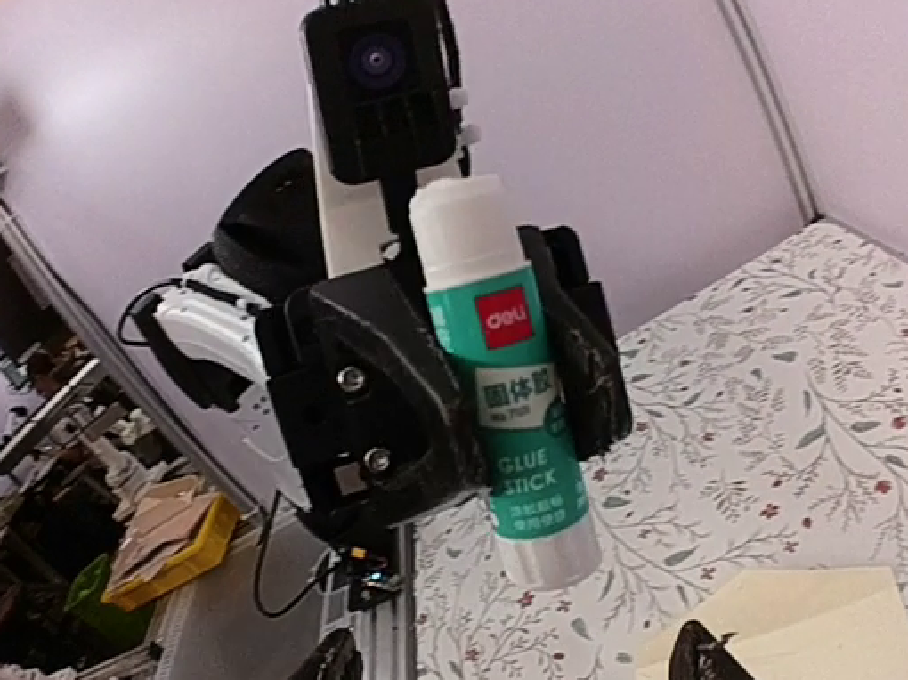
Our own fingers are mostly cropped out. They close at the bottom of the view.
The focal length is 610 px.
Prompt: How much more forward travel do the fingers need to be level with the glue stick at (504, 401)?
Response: 1.0 in

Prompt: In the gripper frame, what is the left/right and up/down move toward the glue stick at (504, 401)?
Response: left 0.1 in and up 1.4 in

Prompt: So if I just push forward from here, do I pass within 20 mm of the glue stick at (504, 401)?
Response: no

